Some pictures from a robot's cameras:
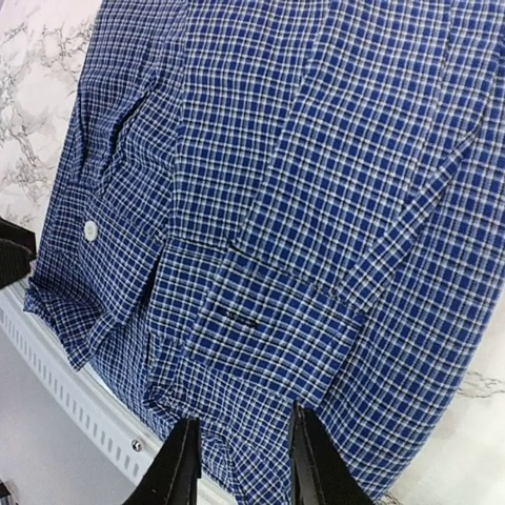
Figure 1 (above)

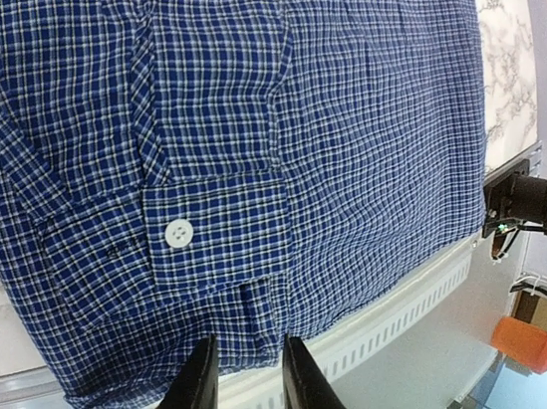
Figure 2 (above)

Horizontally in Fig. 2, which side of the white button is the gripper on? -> Right.
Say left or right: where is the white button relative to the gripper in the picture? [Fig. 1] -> Left.
